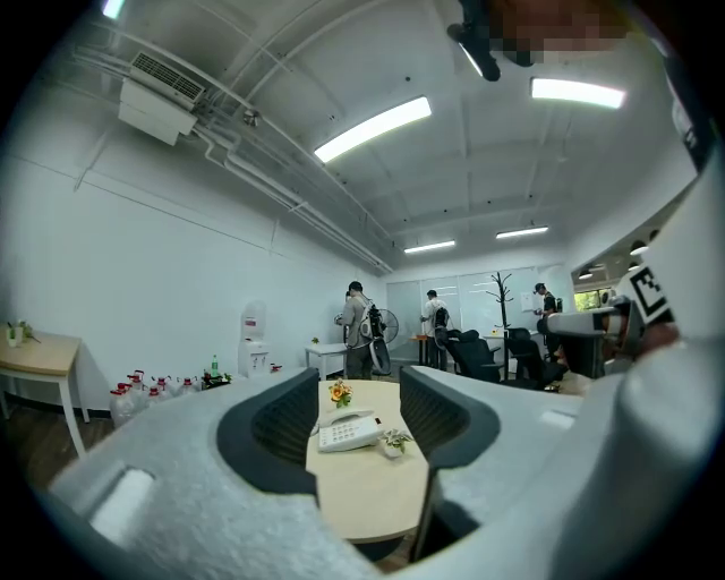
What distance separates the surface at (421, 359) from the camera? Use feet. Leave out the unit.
12.8
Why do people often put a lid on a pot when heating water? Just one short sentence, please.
A lid traps heat and steam, so the water boils faster.
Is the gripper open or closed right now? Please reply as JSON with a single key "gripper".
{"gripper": "open"}
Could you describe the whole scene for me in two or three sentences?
This is a bright indoor room with pale walls, exposed ceiling pipes and long ceiling lights. In front is a light wooden table with a white telephone and small flower decorations, while large clear jugs with red tops stand by the left wall. Further back, a few people are standing near tables, dark office chairs, a fan and a coat stand.
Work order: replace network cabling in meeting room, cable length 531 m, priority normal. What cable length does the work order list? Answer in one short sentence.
The work order lists a cable length of 531 m.
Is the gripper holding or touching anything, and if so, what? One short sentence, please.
The gripper doesn't appear to be holding or touching anything.
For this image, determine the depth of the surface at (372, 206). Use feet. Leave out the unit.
12.7
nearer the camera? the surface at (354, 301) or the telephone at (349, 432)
telephone at (349, 432)
